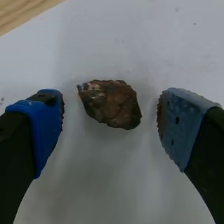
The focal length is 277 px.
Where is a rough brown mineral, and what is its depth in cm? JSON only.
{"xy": [109, 103], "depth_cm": 10.3}
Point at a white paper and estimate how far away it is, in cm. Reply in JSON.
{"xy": [163, 20], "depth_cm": 11.4}
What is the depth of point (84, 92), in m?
0.11
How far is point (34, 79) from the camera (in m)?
0.12
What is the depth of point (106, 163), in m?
0.13
